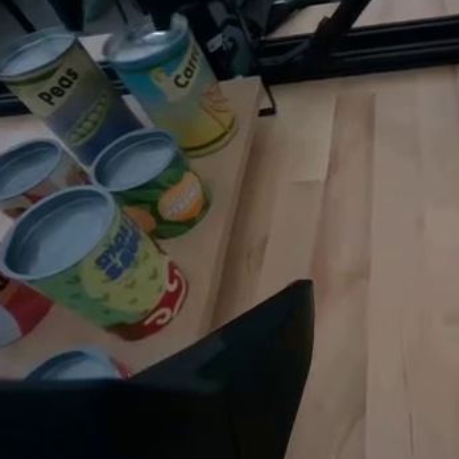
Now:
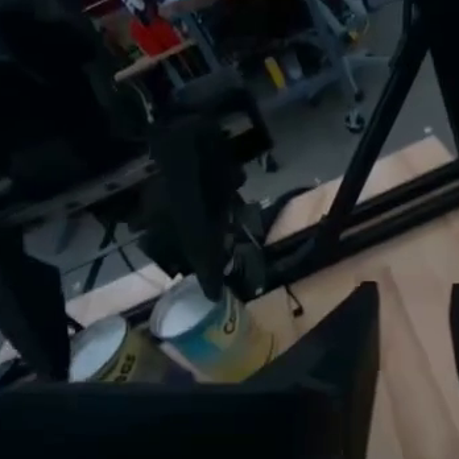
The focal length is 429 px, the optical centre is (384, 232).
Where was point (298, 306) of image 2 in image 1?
[271, 106]
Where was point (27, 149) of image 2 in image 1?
out of view
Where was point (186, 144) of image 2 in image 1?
out of view
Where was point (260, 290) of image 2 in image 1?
[239, 76]
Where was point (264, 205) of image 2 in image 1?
[278, 0]
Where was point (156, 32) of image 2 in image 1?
out of view
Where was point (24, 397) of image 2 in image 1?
on the gripper
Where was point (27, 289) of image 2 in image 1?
out of view
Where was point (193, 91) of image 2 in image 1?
moved
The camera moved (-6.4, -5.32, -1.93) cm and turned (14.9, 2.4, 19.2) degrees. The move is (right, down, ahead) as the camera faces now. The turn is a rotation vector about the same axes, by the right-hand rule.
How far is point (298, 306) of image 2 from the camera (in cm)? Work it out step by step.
In image 1: (271, 106)
Lens distortion: small
Corrected for the turn = (271, 106) rotated by (-14.9, -2.4, -19.2) degrees = (239, 264)
Parallax in x = 239 - 298 = -59 px
Pixels from centre = 239 - 384 = -145 px
Depth = (focal length · move right - pixels from centre · move ahead) / parallax = (429 · (-6.4) - (-145) · (-1.93)) / (-59) = (-2745.6 - 279.85) / (-59) = -3025.45 / (-59) = 51.3 cm
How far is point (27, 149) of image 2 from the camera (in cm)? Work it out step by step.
In image 1: out of view, so can't triangulate
Depth by eye ≈ 19.6 cm
